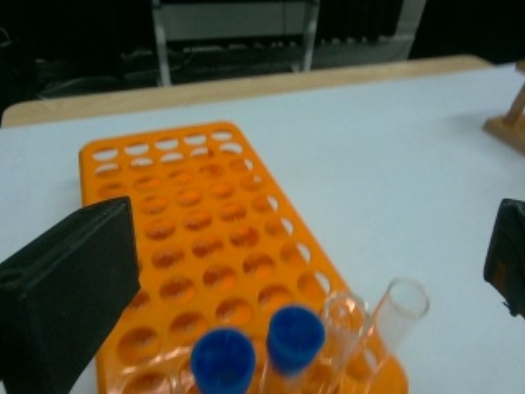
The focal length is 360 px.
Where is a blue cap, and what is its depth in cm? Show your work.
Location: (222, 357)
Endpoints: (191, 361), (255, 361)
Apparent span = 255 - 191 = 64 px
Physical span ≈ 1.6 cm
Depth = focal length · physical span / apparent span = 360 · 1.6 / 64 = 9.0 cm
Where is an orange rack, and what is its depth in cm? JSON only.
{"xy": [235, 261], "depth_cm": 19.8}
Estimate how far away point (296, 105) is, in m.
0.444
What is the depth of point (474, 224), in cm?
31.0
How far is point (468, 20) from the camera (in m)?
1.253
